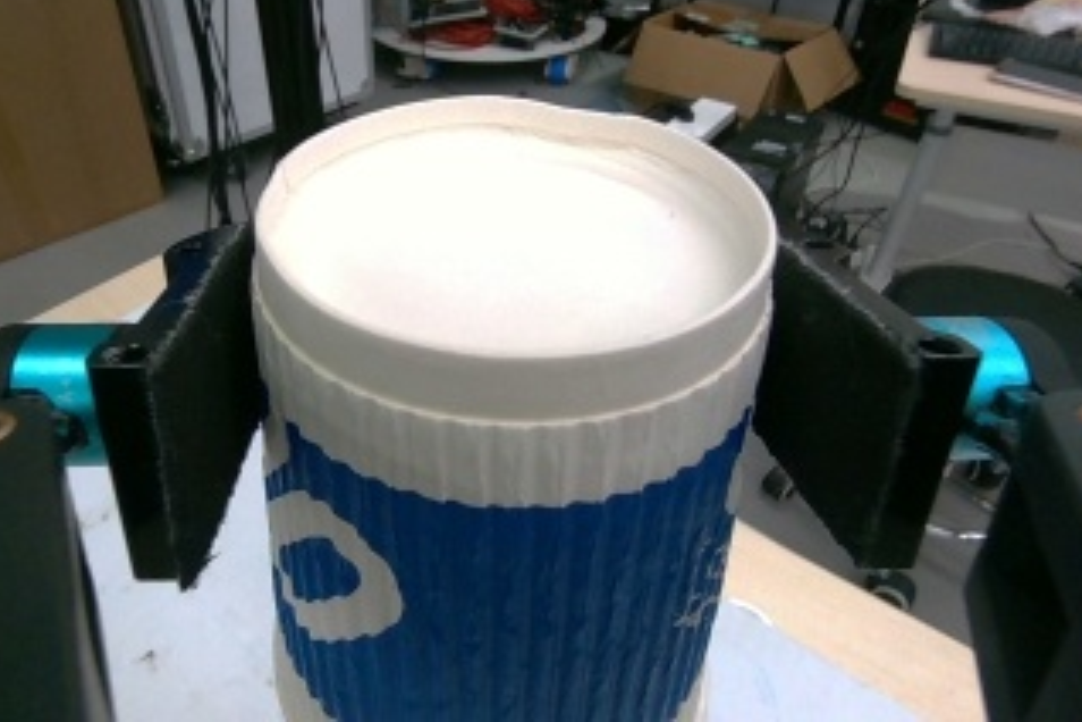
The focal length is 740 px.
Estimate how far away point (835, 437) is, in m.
0.09
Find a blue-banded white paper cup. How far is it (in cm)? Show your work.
Location: (515, 257)
Opposite edges: (270, 410), (746, 410)
Size in pixels = 746 - 270 = 476 px
True size ~ 5.4 cm
Distance = focal length * true size / size in pixels = 740 * 5.4 / 476 = 8.4 cm
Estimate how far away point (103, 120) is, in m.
1.92
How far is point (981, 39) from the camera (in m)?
1.23
